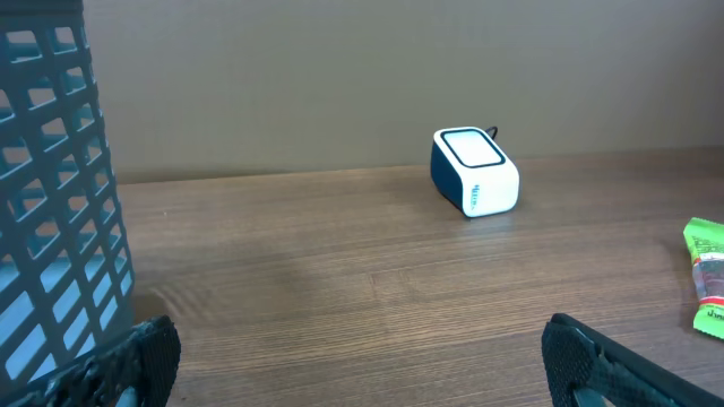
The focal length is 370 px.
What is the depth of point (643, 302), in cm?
35.9
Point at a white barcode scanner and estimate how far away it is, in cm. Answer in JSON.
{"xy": [473, 171], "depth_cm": 47.5}
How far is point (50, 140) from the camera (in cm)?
20.2
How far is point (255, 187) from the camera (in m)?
0.561
